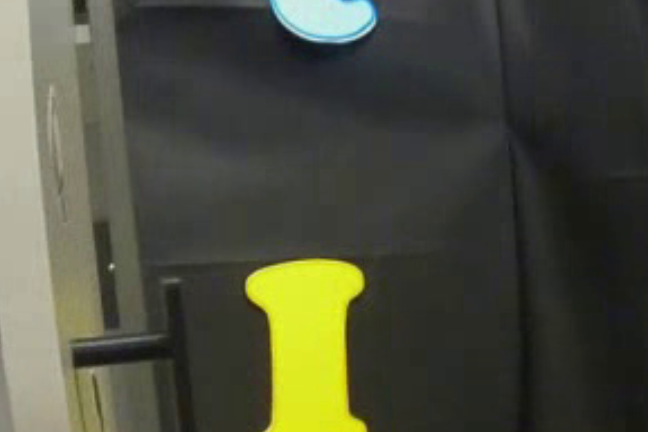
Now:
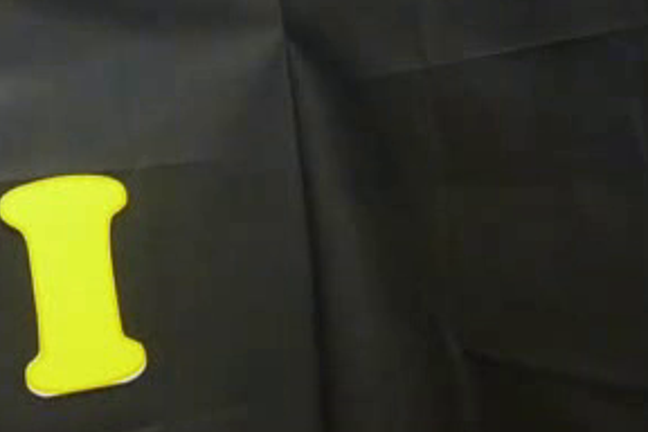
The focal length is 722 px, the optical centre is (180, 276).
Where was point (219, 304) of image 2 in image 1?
[435, 388]
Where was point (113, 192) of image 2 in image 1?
[352, 277]
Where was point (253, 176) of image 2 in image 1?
[476, 265]
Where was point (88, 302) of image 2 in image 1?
[319, 380]
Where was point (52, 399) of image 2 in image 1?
out of view
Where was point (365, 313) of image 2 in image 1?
[570, 401]
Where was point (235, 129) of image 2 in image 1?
[462, 218]
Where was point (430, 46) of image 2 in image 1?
out of view
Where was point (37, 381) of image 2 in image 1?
out of view
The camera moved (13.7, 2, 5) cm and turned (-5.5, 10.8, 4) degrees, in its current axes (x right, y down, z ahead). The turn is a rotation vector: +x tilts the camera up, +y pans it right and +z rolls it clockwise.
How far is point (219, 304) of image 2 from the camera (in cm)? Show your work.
Same point in image 1: (435, 388)
Lens distortion: too large to triangulate
Depth by eye ≈ 105.8 cm
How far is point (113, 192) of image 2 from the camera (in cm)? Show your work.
Same point in image 1: (352, 277)
Lens distortion: too large to triangulate
Depth by eye ≈ 98.9 cm
